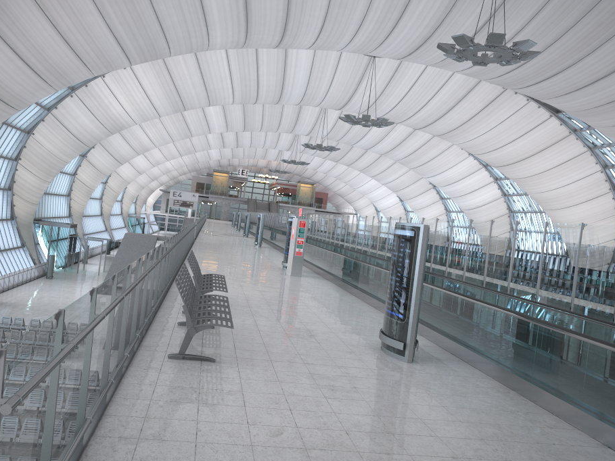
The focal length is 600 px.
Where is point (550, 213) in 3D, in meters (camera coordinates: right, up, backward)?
(22.54, 1.54, -55.68)

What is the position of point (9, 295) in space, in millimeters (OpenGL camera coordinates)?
(-18482, -4000, -37222)

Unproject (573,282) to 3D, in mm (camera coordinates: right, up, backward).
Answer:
(3970, -782, -8974)

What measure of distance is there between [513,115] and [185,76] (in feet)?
83.6

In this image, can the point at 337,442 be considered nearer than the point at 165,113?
Yes

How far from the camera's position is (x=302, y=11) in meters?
28.9

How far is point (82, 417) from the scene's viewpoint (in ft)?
14.2

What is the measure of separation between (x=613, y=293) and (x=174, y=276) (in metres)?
9.94

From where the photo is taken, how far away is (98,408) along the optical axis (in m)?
4.60

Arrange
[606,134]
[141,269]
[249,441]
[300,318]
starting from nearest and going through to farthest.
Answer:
[249,441], [141,269], [300,318], [606,134]

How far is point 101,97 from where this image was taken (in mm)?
43420

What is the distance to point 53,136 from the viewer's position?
1744 inches

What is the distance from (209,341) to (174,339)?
18.0 inches

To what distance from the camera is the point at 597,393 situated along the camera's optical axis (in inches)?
234

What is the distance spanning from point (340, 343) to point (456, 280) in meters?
4.45

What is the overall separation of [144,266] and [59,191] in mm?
55810

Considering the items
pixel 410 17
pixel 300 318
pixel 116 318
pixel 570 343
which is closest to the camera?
pixel 116 318

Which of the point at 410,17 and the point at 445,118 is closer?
the point at 410,17

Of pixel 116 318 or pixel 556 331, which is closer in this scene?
pixel 116 318

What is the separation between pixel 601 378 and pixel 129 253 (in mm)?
26459

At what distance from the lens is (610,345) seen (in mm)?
5781

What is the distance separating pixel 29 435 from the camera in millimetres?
3051

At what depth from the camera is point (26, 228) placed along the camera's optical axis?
4712cm
